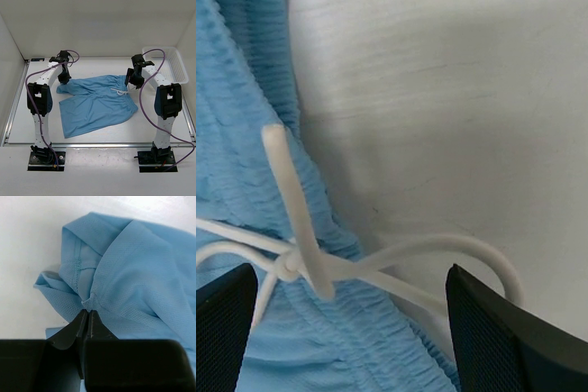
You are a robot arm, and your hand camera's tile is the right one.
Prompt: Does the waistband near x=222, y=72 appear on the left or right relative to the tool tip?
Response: It's left for the waistband near x=222, y=72.

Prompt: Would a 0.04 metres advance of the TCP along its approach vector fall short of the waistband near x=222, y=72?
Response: Yes

